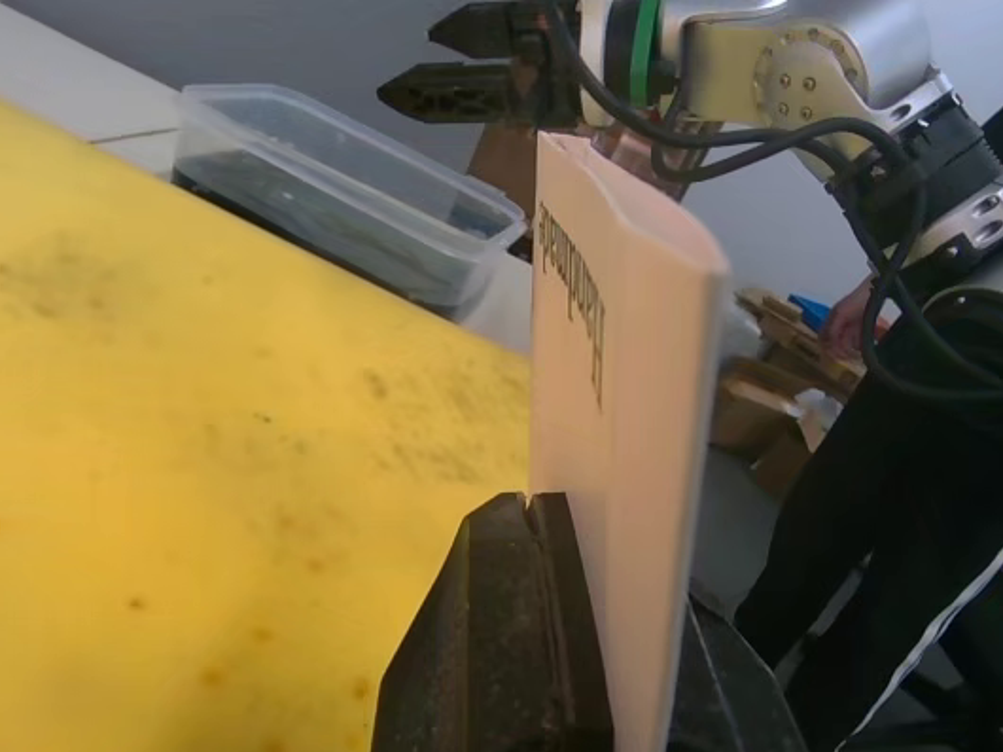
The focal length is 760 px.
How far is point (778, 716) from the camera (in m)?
0.06
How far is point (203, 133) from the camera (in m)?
0.39
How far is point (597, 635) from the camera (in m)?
0.06
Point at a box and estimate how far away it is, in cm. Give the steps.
Pixel: (267, 152)
Opposite edges: (180, 111), (494, 265)
Apparent span = √((494 - 180)² + (265 - 111)²) = 350 px
Actual span ≈ 18.2 cm
Depth = focal length × actual span / apparent span = 760 × 18.2 / 350 = 39.5 cm
